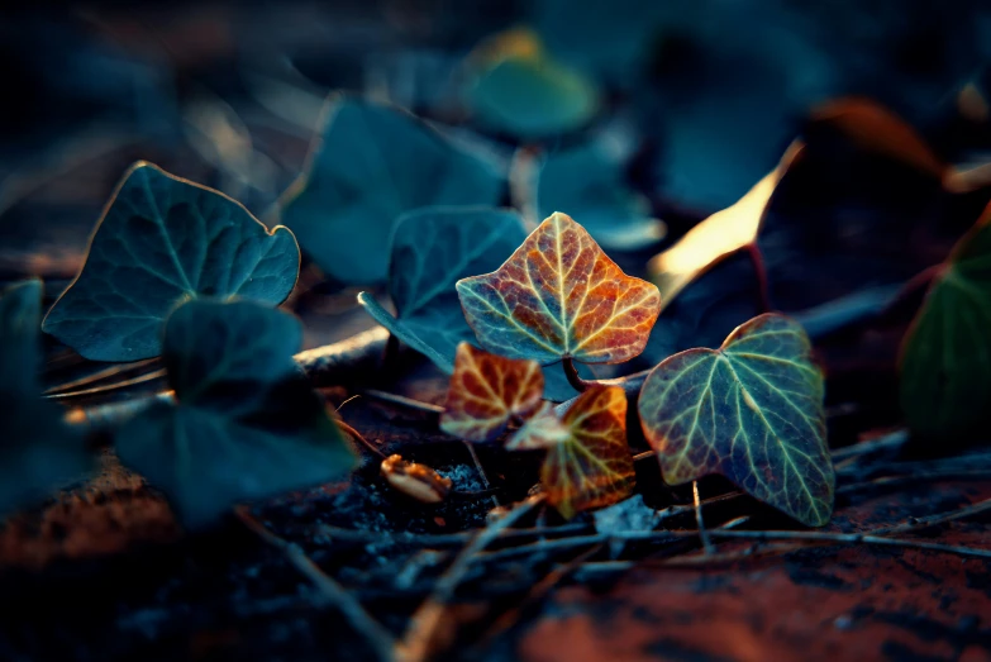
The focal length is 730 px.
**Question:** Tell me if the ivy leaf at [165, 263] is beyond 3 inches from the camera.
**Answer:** yes

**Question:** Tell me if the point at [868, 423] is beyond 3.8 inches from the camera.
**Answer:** yes

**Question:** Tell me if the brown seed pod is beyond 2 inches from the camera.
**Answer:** yes

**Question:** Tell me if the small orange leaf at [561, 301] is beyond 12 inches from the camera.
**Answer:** no

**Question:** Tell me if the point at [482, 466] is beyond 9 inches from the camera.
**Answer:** no

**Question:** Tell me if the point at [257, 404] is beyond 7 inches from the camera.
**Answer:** no

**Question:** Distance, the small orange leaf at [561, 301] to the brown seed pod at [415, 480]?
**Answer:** 1.6 inches

